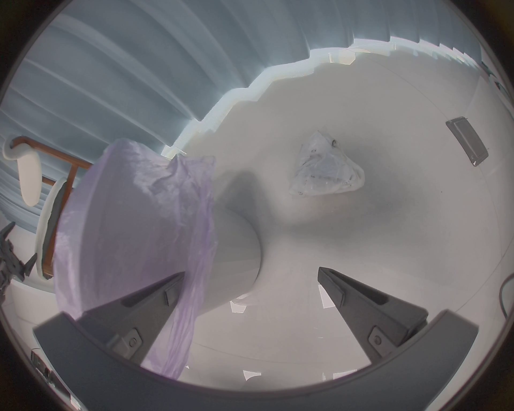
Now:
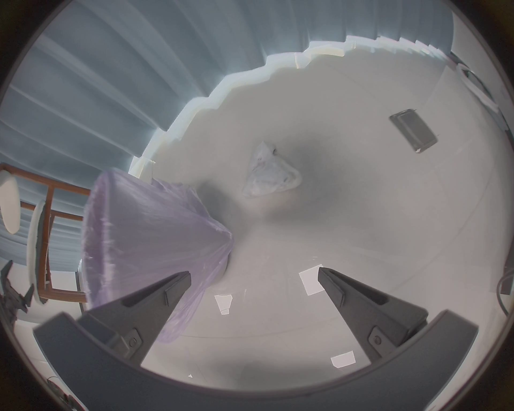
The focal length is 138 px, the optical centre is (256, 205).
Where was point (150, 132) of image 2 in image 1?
[183, 120]
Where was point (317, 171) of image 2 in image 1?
[378, 174]
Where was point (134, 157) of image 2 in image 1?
[165, 146]
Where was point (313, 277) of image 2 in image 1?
hidden
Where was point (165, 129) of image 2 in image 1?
[200, 119]
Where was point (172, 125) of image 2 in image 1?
[207, 116]
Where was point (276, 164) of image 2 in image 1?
[337, 157]
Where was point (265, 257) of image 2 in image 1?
[307, 272]
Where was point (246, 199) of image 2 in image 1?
[290, 199]
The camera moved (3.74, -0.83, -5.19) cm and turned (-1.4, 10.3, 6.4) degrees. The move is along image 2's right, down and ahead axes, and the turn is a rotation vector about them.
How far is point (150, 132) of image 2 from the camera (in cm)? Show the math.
In image 1: (183, 120)
Lens distortion: too large to triangulate
Depth by eye ≈ 49.4 cm
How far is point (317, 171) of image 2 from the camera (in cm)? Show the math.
In image 1: (378, 174)
Lens distortion: too large to triangulate
Depth by eye ≈ 26.9 cm
